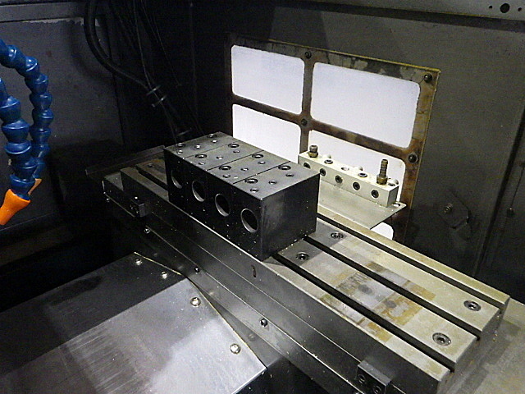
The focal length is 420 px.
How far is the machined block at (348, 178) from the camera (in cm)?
60.8
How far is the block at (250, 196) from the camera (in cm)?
51.5
